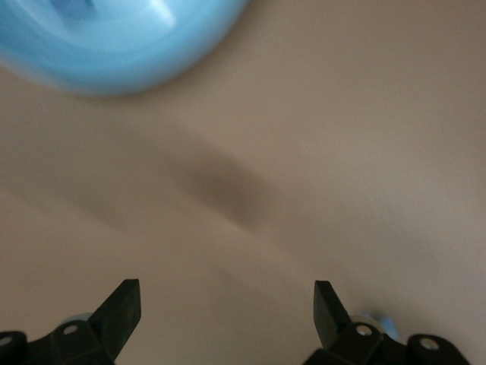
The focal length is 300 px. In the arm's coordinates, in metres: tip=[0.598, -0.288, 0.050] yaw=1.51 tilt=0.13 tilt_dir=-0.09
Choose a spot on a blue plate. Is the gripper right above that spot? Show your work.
Blue plate: at (95, 47)
Going straight down, the gripper lands at: (231, 252)
Offset right in the picture: about -0.079 m
Offset up in the picture: about 0.141 m
Picture right, in the arm's axes = (cos(yaw), sin(yaw)) = (cos(1.51), sin(1.51)) = (0.061, 0.998)
Picture up, in the arm's axes = (-sin(yaw), cos(yaw)) = (-0.998, 0.061)
Move = offset right * picture right + offset up * picture up = -0.079 * (0.061, 0.998) + 0.141 * (-0.998, 0.061) = (-0.146, -0.070) m
Goal = tip + move = (0.598, -0.288) + (-0.146, -0.070) = (0.452, -0.358) m
Length of the move = sqrt((-0.146)^2 + (-0.070)^2) = 0.162 m
Lined up (within 0.02 m)? 0.162 >= 0.02, so no
